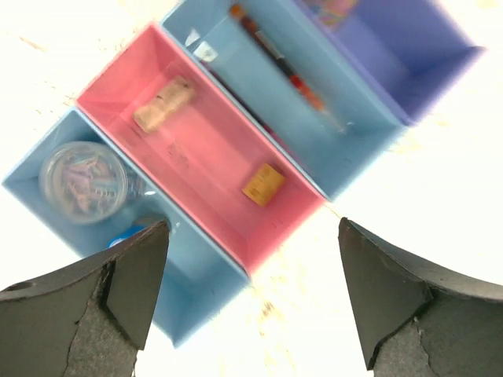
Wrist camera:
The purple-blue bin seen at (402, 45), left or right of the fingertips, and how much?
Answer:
12.6 centimeters right
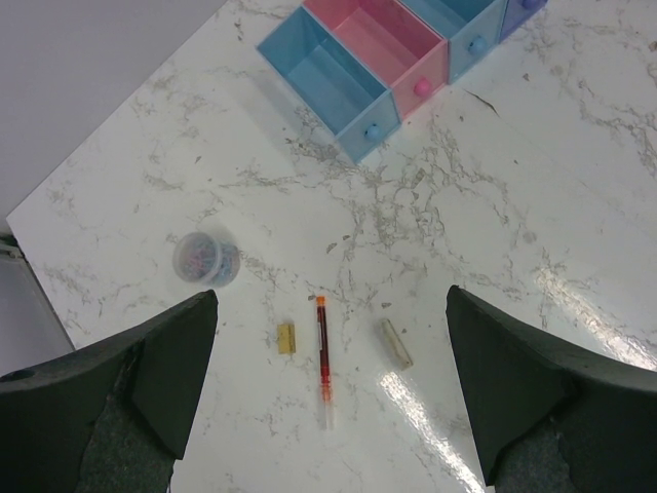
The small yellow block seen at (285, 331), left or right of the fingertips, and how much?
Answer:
5.2 centimeters left
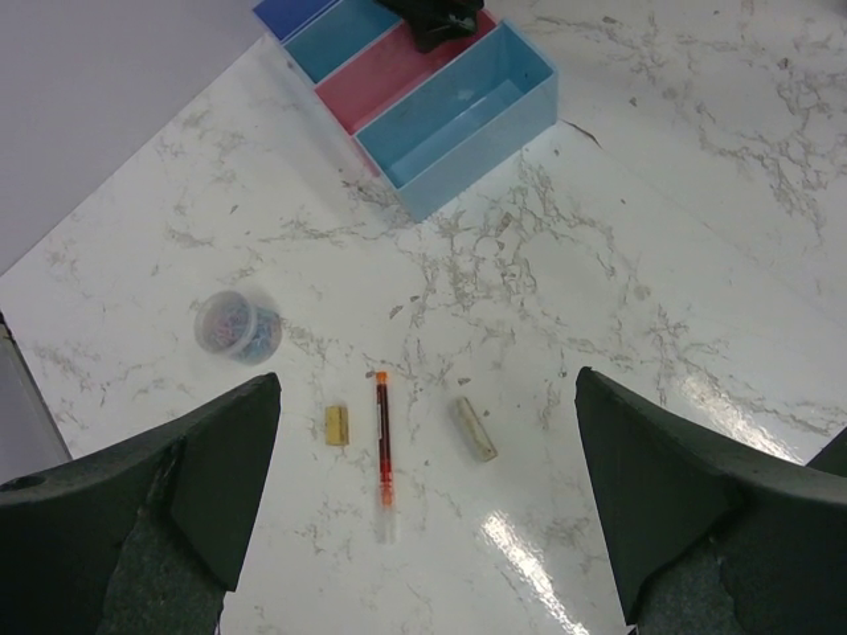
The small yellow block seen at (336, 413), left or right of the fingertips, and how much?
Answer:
7.9 centimeters left
